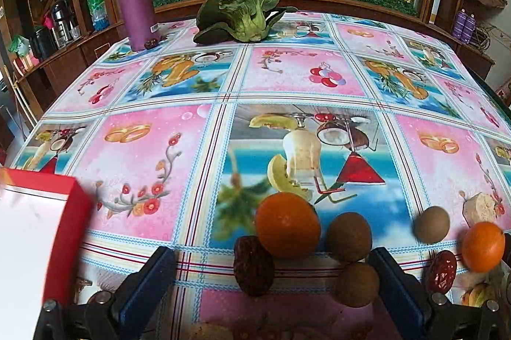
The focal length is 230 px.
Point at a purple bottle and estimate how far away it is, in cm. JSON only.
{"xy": [137, 29], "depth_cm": 28.0}
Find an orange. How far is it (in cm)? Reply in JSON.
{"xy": [286, 223], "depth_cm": 9.3}
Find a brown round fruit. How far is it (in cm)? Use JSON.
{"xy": [347, 241], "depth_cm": 10.0}
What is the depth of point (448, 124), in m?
0.186
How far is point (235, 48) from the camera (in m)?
0.272
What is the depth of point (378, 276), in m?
0.091
